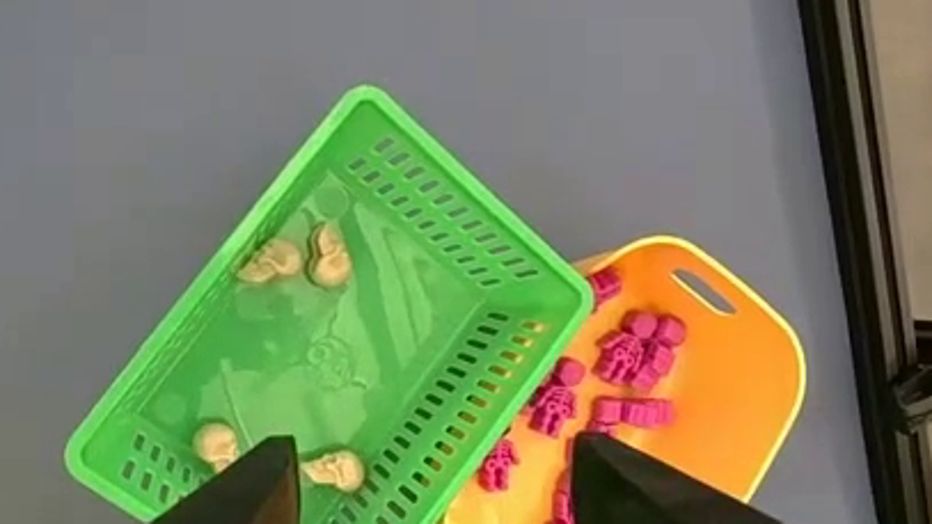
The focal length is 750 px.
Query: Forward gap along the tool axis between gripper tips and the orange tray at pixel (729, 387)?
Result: About 7.5 in, forward only.
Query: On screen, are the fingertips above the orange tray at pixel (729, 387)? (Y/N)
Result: N.
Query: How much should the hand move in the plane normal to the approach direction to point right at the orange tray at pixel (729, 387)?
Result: Shift 5.6 in right and 2.6 in down.
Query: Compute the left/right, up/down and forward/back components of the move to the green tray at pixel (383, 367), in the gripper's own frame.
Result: Shift 0.1 in left, 2.1 in down and 7.3 in forward.
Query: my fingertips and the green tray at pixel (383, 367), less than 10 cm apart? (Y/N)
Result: N
